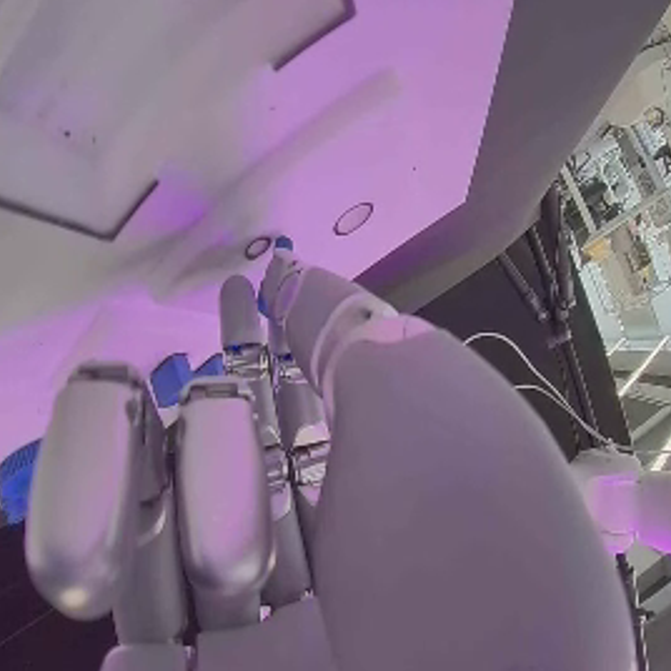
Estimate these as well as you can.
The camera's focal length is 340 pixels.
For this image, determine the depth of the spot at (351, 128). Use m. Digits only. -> 0.12
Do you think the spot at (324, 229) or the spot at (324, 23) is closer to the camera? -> spot at (324, 23)
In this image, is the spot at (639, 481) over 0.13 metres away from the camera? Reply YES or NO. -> YES
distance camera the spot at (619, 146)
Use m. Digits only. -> 2.34
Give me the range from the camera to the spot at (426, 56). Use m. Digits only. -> 0.10
